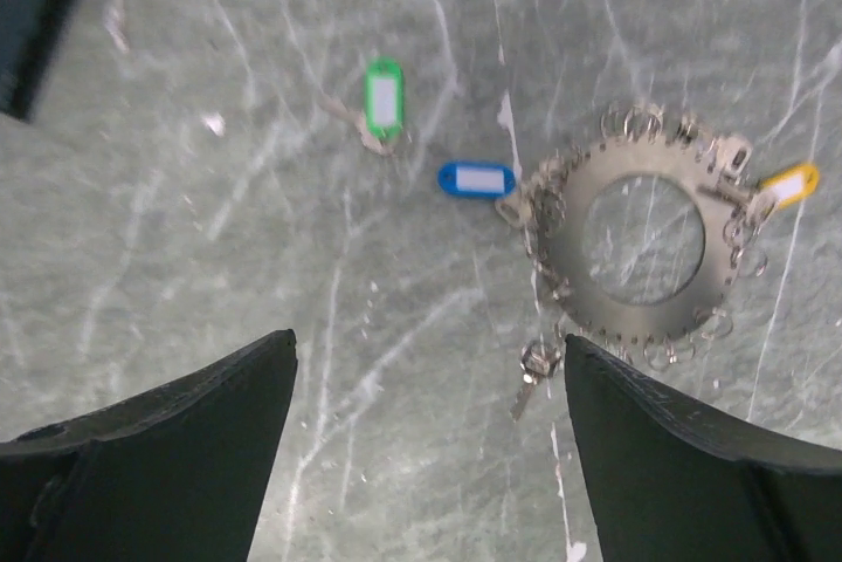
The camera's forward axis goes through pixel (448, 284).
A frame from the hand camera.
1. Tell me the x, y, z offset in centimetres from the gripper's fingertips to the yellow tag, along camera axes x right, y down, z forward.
(23.6, -8.4, 18.6)
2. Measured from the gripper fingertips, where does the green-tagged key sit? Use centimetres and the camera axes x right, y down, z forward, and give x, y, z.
(-3.4, -14.1, 15.8)
